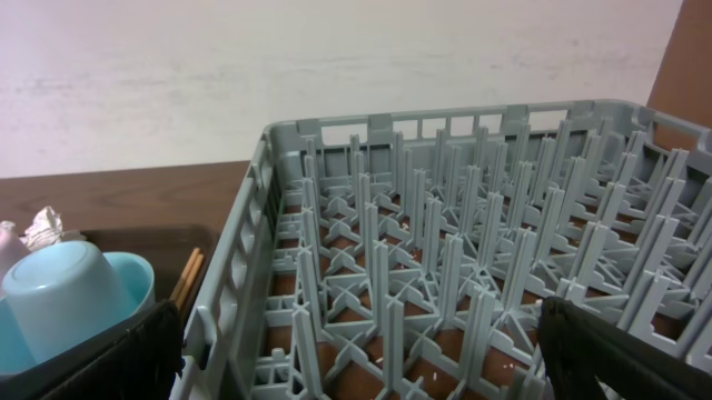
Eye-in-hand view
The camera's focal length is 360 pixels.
[request] From the jaws, how far left or right is the brown tray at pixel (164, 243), in millimetres? A rough figure will do.
[reply] left by 219 mm
[request] how far do I still have to push forward to be even with the brown tray
[millimetres] A rough figure will do.
[reply] about 282 mm
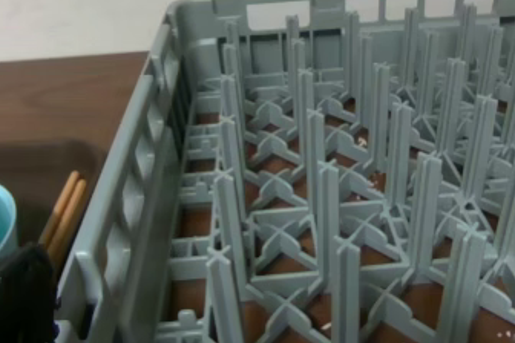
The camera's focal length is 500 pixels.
[request] From the jaws, how far left or right is the brown tray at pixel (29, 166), in millimetres? A rough figure will do.
[reply] left by 220 mm
[request] how far do I still have to push forward to be even with the brown tray
[millimetres] A rough figure will do.
[reply] about 282 mm
